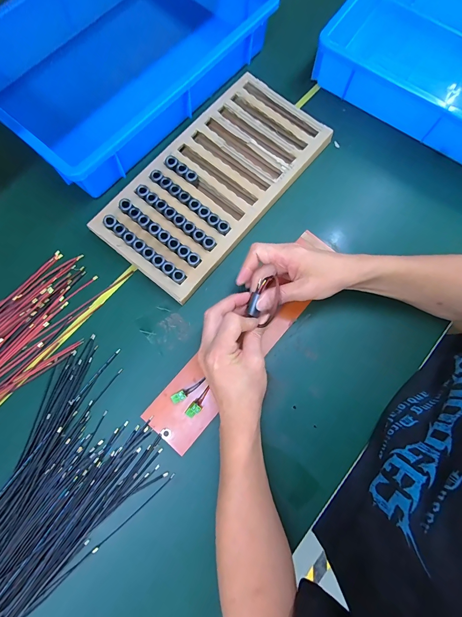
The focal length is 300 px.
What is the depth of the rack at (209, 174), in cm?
45.5
